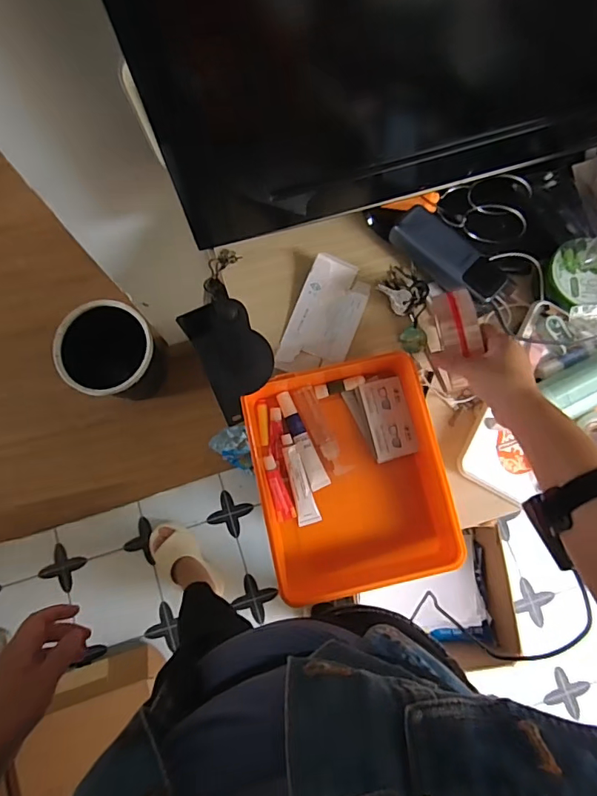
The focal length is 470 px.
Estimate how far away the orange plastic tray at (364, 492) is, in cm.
59.6
